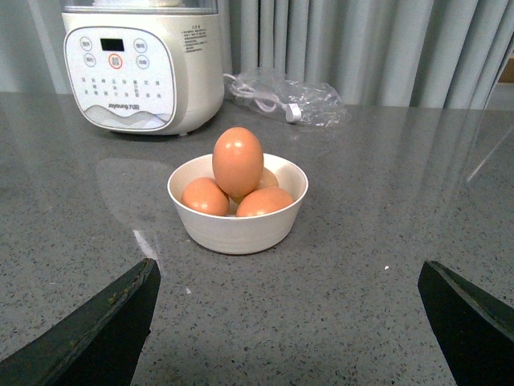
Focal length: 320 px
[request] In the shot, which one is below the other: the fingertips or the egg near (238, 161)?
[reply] The fingertips
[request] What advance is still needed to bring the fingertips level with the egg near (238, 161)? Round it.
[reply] 16 centimeters
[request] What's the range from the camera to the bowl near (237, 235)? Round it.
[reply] 24 centimeters
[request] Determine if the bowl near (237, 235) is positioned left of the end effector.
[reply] Yes
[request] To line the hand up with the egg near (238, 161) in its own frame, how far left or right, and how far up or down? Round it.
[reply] 2 centimeters to the left and 3 centimeters down
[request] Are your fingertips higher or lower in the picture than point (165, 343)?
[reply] Higher
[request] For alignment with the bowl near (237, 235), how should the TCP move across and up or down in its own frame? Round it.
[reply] 2 centimeters to the left and 7 centimeters down
